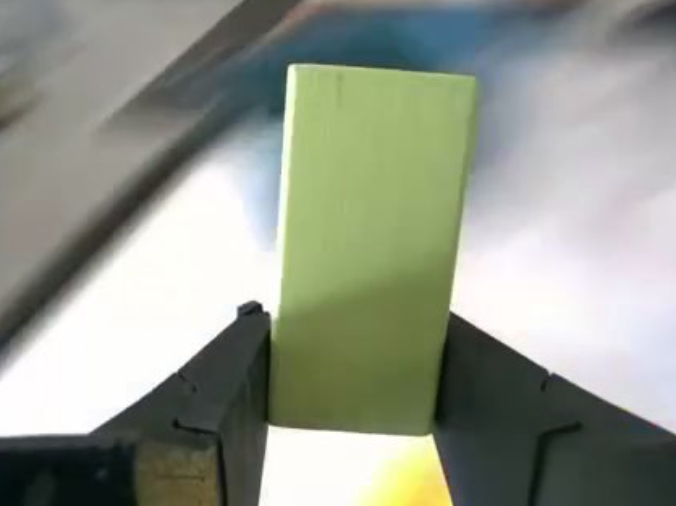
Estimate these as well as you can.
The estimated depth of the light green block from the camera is 88 millimetres.
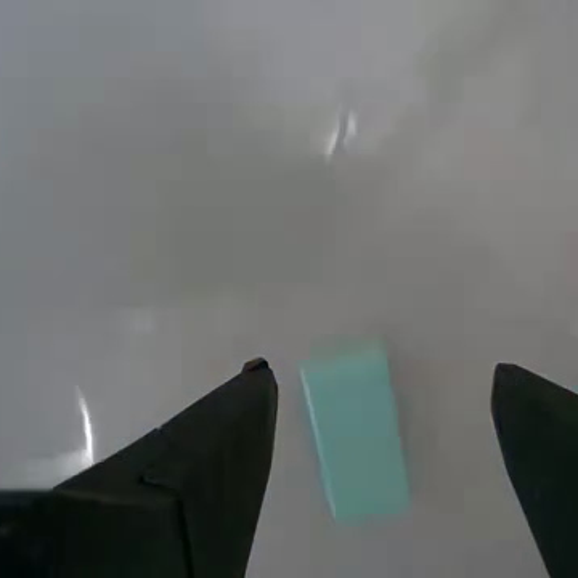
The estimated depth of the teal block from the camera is 192 millimetres.
